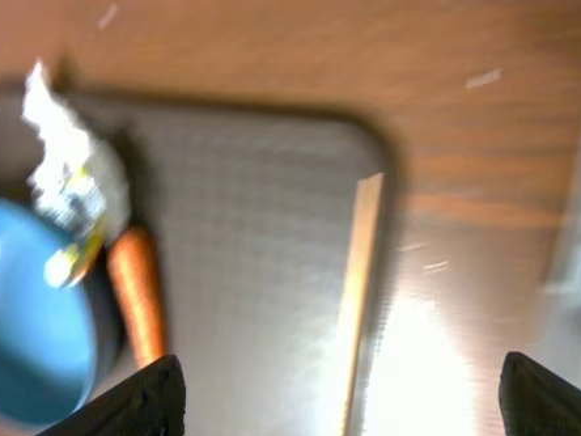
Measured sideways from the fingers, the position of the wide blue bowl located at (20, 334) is 12 in left.
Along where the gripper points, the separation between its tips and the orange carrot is 9 in.
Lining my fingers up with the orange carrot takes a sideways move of 6 in left.
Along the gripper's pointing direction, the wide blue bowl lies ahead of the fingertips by 10 in.
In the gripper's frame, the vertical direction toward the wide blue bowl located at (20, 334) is down.
